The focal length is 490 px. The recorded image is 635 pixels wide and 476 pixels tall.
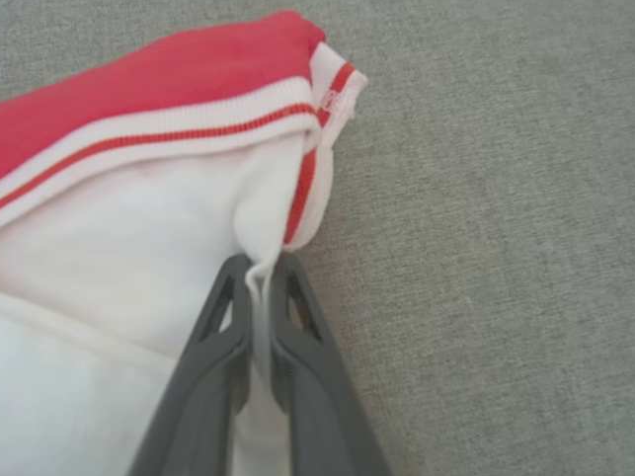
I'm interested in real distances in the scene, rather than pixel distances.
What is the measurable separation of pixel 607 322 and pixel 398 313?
64mm

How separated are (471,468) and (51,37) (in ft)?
0.631

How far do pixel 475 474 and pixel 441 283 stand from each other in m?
0.054

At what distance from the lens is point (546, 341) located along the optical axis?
147 millimetres

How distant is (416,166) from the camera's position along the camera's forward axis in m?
0.159

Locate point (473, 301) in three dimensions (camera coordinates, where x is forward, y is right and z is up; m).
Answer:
(0.148, 0.046, -0.019)

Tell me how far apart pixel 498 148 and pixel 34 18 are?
0.546ft

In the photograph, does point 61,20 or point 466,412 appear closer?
point 466,412

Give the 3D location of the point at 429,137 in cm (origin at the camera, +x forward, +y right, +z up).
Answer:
(16.3, 3.6, 3.3)

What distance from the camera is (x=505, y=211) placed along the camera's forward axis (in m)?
0.158

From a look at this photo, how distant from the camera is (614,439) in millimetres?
141

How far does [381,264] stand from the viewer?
148mm

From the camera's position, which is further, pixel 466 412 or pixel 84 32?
pixel 84 32

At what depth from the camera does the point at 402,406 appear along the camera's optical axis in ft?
0.451

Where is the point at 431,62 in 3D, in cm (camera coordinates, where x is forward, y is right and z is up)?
(17.2, 3.9, 6.1)

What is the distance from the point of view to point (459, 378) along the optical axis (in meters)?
0.141

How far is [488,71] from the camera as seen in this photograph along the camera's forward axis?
174 millimetres

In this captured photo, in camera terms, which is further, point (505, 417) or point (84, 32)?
point (84, 32)

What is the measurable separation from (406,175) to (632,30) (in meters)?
0.108

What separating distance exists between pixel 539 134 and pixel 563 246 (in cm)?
3.9

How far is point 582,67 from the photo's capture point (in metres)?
0.179
